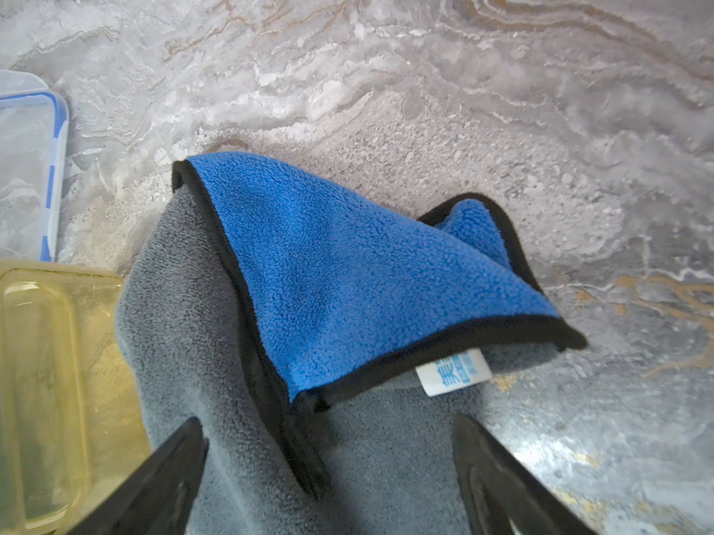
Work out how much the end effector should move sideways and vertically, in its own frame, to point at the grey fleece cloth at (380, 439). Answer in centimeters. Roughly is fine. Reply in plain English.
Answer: It's 2 cm to the right and 6 cm down.
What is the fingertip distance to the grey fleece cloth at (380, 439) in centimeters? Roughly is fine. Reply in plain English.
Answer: 7 cm, roughly.
